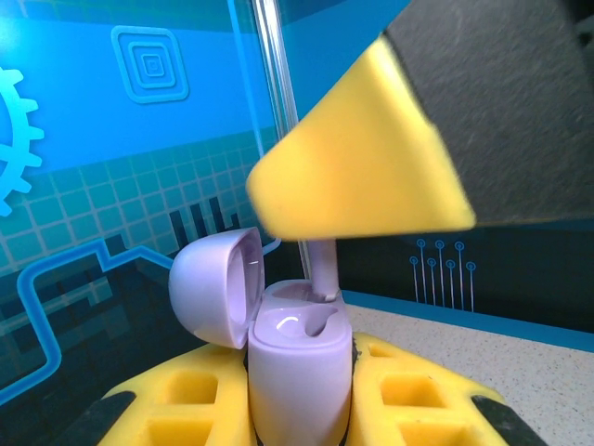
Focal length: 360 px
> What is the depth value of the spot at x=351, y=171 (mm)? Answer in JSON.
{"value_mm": 64}
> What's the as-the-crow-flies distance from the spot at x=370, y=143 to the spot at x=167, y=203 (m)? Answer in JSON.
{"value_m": 0.600}
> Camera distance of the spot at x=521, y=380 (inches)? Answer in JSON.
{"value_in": 19.9}
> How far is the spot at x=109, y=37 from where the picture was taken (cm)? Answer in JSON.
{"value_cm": 53.5}
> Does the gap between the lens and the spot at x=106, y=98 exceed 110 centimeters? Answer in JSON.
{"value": false}
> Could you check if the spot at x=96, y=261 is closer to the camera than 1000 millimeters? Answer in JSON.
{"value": true}
